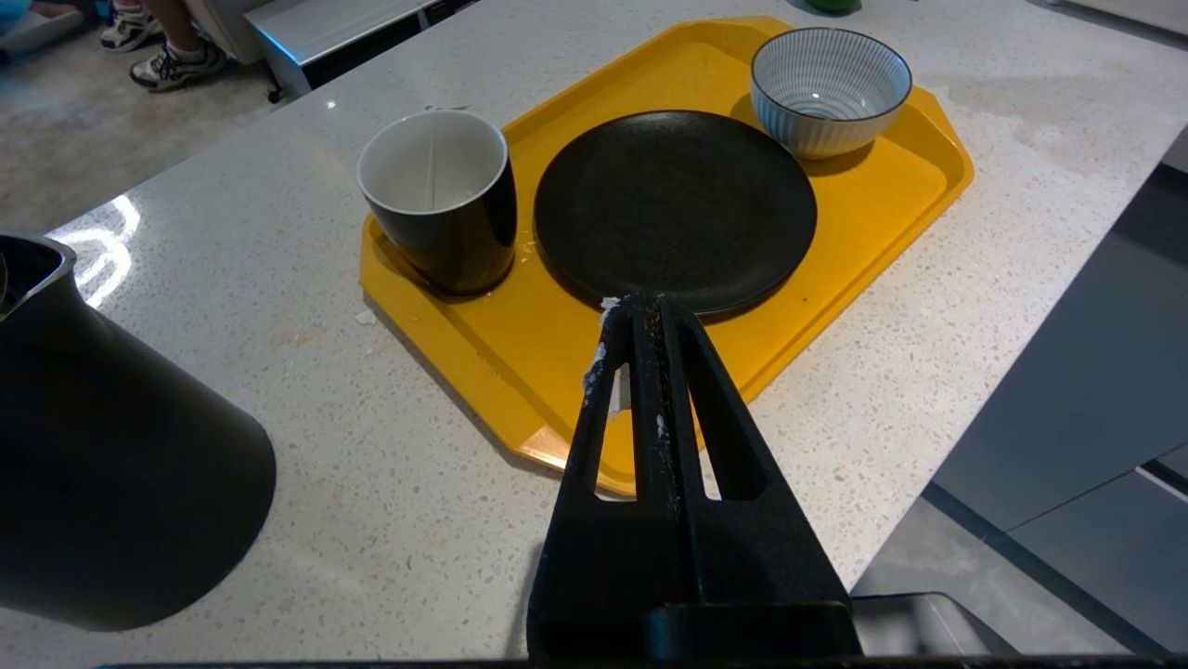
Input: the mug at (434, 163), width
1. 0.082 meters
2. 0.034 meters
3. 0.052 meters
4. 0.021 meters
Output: 1
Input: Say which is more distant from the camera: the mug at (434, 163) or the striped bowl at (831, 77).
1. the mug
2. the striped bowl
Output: 2
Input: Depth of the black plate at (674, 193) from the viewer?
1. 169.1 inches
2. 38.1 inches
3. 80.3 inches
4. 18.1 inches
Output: 4
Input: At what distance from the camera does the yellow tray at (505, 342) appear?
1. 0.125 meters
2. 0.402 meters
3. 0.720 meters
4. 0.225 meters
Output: 2
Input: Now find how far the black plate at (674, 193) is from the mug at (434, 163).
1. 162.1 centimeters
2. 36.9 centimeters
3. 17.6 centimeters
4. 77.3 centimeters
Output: 3
